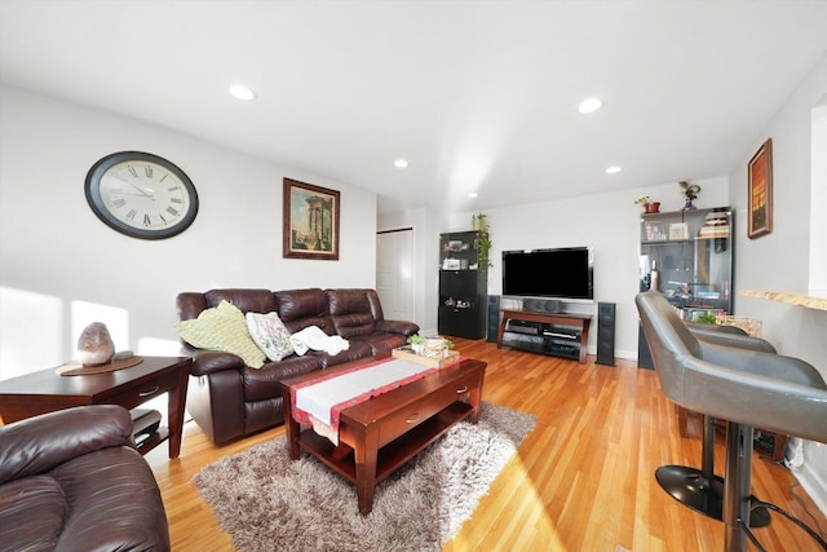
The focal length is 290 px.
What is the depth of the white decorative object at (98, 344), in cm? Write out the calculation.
Endpoints: (96, 321), (96, 366)
True size ≈ 23.2 cm
Size in pixels = 366 − 321 = 45 px
Distance from the camera = focal length × true size / size in pixels = 290 × 23.2 / 45 = 149.5 cm
